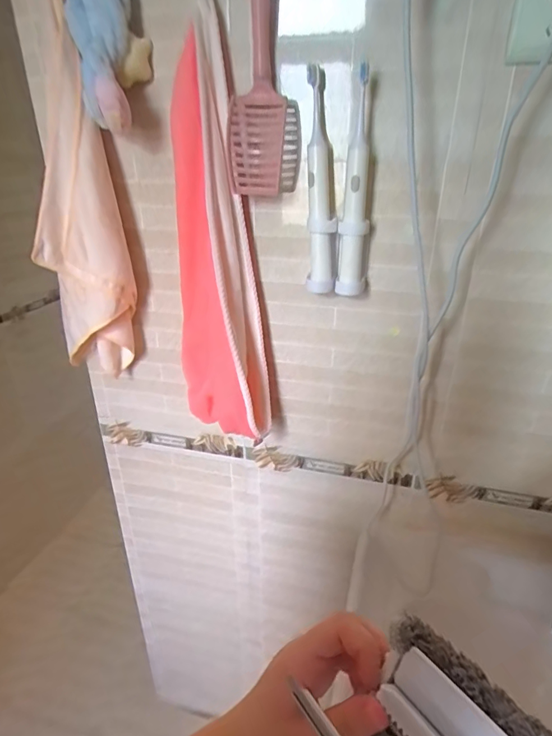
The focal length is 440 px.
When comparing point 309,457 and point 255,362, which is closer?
point 255,362

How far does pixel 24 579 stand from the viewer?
164.8cm

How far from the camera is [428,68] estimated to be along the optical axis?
0.50 metres

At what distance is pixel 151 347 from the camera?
0.78 metres

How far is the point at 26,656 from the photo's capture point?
1.44m

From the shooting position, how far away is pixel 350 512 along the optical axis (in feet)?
2.56

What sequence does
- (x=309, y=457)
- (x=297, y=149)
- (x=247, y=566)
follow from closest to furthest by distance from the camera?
1. (x=297, y=149)
2. (x=309, y=457)
3. (x=247, y=566)

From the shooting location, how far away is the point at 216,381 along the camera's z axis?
67.5 centimetres

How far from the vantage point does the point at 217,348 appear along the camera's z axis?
0.66 meters

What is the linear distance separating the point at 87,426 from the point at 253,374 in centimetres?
136.1

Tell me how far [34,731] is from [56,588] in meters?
0.47

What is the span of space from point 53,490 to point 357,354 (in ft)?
4.98

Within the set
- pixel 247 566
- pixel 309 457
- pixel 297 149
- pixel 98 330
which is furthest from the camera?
pixel 247 566

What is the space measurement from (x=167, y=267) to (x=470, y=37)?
0.48 metres

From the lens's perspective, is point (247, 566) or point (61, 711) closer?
point (247, 566)

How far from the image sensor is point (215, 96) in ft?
1.82

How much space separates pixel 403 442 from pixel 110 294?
502 mm

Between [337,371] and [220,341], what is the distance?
18.5cm

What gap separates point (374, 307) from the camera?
2.097 ft

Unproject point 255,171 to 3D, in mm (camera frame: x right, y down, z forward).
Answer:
(-25, -246, 567)

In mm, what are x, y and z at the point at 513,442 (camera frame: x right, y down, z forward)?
(357, 113, 657)

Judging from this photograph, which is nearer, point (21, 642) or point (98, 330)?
point (98, 330)

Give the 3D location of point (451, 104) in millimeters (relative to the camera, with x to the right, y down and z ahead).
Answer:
(203, -304, 517)
